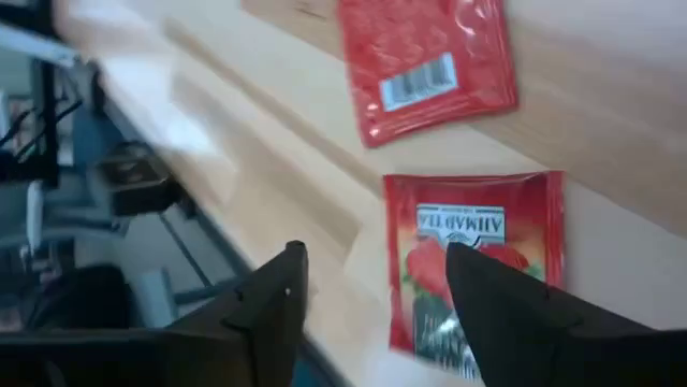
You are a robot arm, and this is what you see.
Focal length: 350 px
Q: can u tell if the red sachet at column 427, row 55 is left or right of gripper
(1) left
(2) right
A: 2
Q: How far forward of the tool tip is the red sachet at column 427, row 55, along the tool axis?
(1) 0.04 metres
(2) 0.03 metres
(3) 0.07 metres
(4) 0.10 metres
A: 1
Q: how about the red sachet at column 427, row 55, up or down from the gripper axis in the gripper cam?
(1) down
(2) up
A: 2
